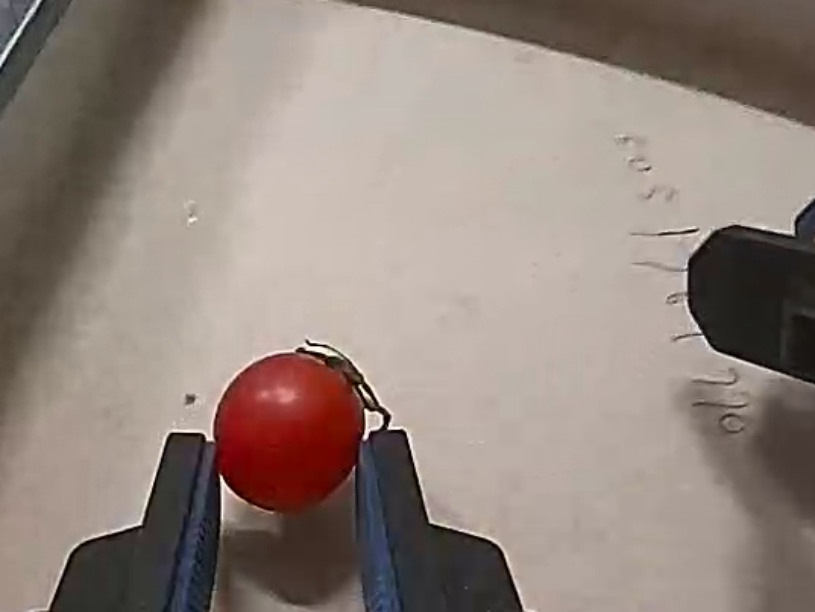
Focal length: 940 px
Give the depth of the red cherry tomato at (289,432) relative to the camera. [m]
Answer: 0.118 metres
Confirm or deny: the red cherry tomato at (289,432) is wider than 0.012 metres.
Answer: yep
